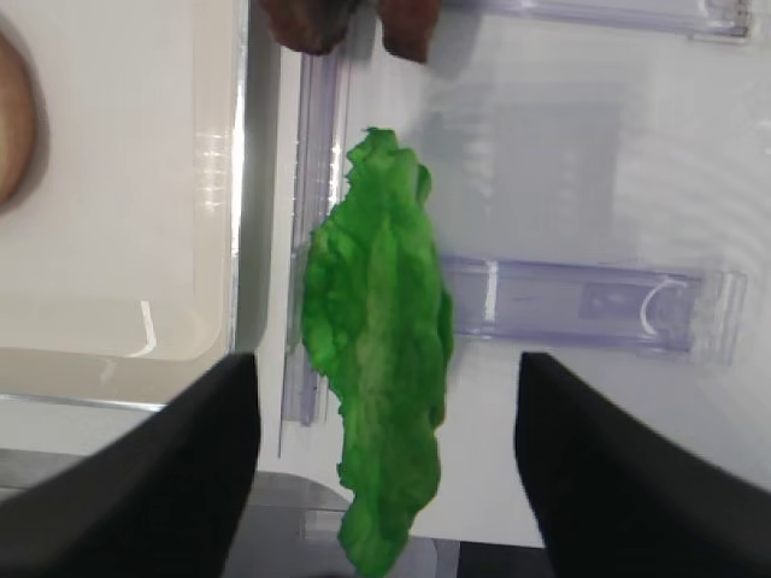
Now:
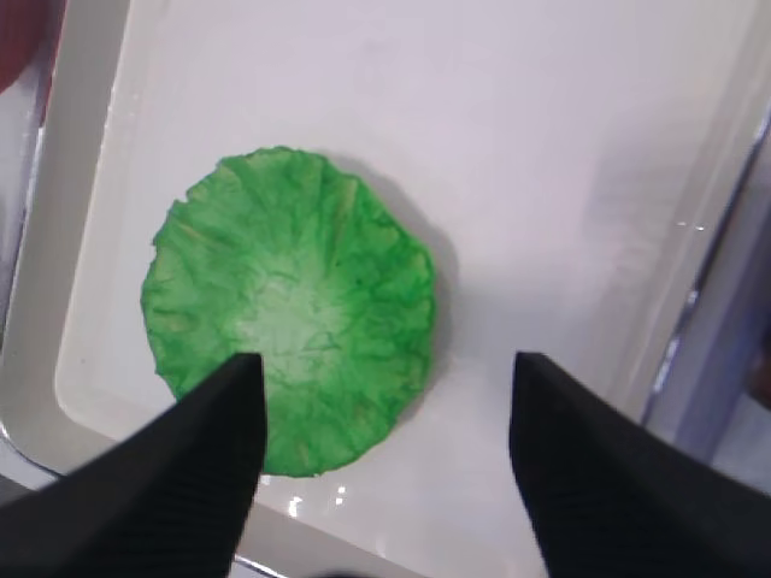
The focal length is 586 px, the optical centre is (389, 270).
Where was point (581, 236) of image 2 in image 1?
out of view
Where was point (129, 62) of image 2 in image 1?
out of view
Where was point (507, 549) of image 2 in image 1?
[193, 305]
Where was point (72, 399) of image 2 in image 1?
out of view
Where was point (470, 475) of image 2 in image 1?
[137, 244]
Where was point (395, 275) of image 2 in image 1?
out of view
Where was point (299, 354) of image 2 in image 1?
out of view
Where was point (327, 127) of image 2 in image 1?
out of view
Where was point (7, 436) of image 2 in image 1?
out of view
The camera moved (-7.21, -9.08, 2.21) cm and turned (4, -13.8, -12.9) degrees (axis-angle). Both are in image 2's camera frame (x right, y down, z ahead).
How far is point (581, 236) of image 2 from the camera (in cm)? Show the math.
Same point in image 1: out of view, so can't triangulate
Depth ≈ 21.4 cm
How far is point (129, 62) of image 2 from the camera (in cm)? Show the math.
Same point in image 1: out of view, so can't triangulate
Depth ≈ 25.5 cm
